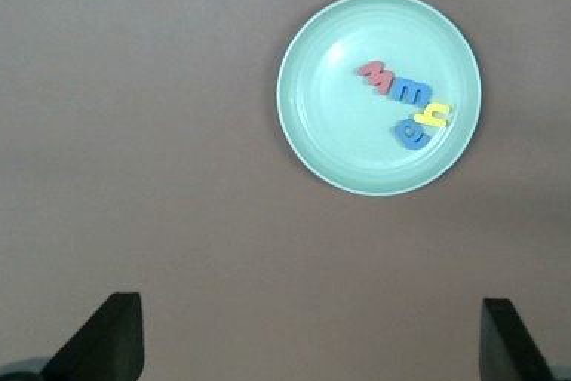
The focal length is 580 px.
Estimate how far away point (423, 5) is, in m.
0.550
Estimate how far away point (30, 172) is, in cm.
61.0
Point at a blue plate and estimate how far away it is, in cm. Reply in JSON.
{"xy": [352, 129], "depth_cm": 59.0}
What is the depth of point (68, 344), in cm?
12.2
